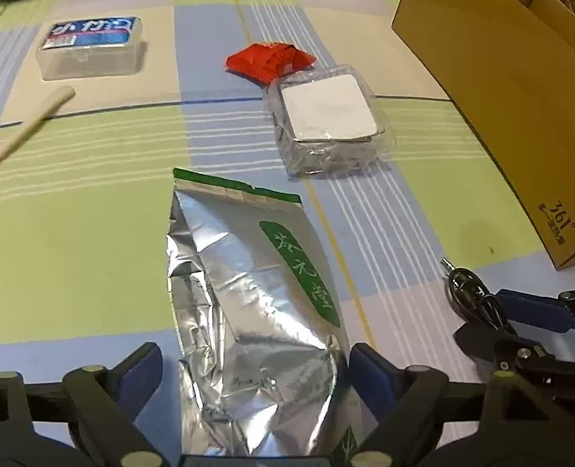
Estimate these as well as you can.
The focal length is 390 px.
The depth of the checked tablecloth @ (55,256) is 18.3cm.
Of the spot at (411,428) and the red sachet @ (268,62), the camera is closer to the spot at (411,428).
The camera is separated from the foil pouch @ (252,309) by 13.2cm.
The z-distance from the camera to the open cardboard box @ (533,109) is 25.1cm.
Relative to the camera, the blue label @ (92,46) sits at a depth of 24.7cm.
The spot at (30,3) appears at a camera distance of 32.9cm.
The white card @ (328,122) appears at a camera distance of 23.9cm.
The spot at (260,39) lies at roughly 33.6cm from the camera.
